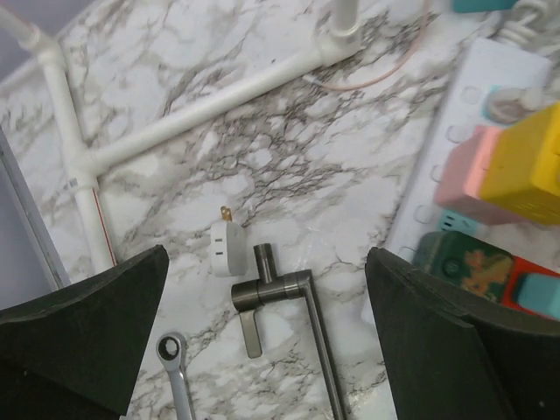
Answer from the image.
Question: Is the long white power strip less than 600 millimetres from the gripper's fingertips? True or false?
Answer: true

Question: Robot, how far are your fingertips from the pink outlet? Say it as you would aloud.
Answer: two hundred five millimetres

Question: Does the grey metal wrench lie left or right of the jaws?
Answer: left

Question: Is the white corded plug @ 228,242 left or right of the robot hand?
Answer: left

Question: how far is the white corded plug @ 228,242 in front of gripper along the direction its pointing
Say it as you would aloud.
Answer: one hundred twelve millimetres

